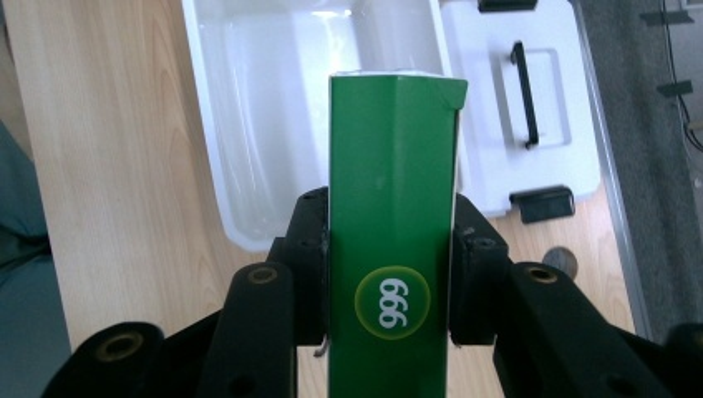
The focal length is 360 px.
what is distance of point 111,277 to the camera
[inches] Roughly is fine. Point 111,277 sits about 13 inches away.
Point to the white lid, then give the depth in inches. 531,156, 15 inches
